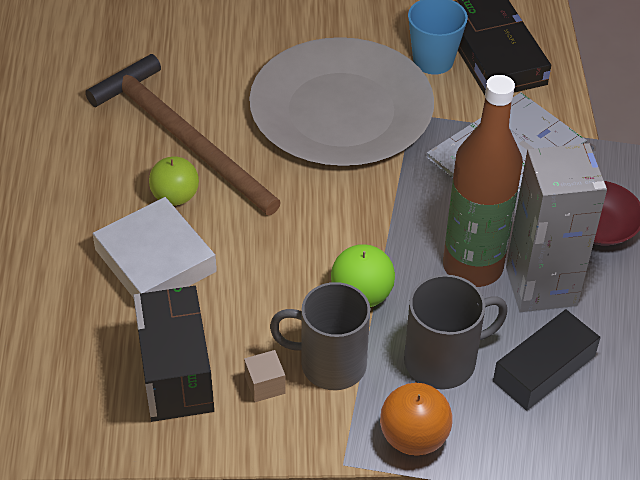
<question>Estimate the distance from the camera to the block near (546, 359). (Unit: feet) Just the number.</question>
<answer>5.0</answer>
<question>Less than 10 feet from the camera: is that where the spot at pixel (471, 49) is? True or false?</question>
<answer>true</answer>
<question>In this picture, how far from the camera is the cup near (436, 33) in feet? Just the number.</question>
<answer>6.3</answer>
<question>Tell me how far into the scene the hammer near (180, 128) sits, measured from the camera. (Unit: feet) Just the number.</question>
<answer>5.9</answer>
<question>If I drew a straight line from the block near (546, 359) to the hammer near (180, 128), how long would it be in feet? Just the number.</question>
<answer>1.9</answer>
